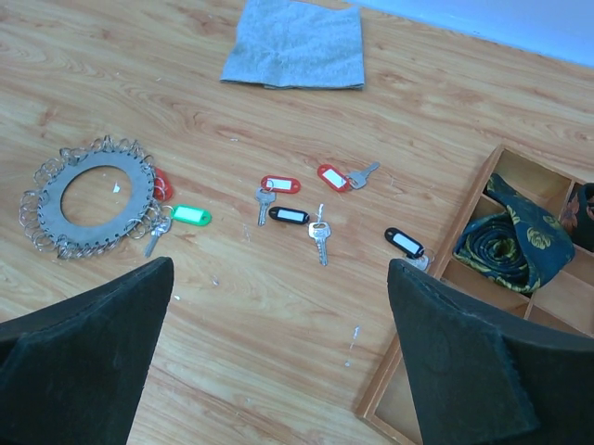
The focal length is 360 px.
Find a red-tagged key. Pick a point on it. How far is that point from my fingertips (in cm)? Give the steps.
Where the fingertips would meet: at (278, 267), depth: about 14.9 cm
Red-tagged key: at (329, 173), depth: about 45.6 cm
Forward = object depth - fingertip depth = 45.6 - 14.9 = 30.7 cm
Right of the fingertips: about 5.0 cm
Down from the fingertips: about -7.8 cm
Total distance = sqrt(forward^2 + right^2 + down^2) = sqrt(30.7^2 + 5.0^2 + (-7.8)^2) = 32.1 cm
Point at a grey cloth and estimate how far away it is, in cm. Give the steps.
Position in the image: (293, 44)
Edges: (236, 43), (362, 45)
Apparent size = sqrt((362 - 236)^2 + (45 - 43)^2) = 126 px
Real size: about 19.1 cm
Depth = focal length * real size / apparent size = 360 * 19.1 / 126 = 54.6 cm
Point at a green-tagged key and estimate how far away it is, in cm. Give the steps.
Position in the image: (192, 215)
Edges: (172, 210), (210, 219)
Apparent size = sqrt((210 - 172)^2 + (219 - 210)^2) = 39 px
Real size: about 4.7 cm
Depth = focal length * real size / apparent size = 360 * 4.7 / 39 = 43.4 cm
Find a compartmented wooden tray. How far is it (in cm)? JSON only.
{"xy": [561, 305], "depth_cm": 37.5}
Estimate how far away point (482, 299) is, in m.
0.381
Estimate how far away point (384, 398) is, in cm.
34.0
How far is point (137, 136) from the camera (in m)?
0.483
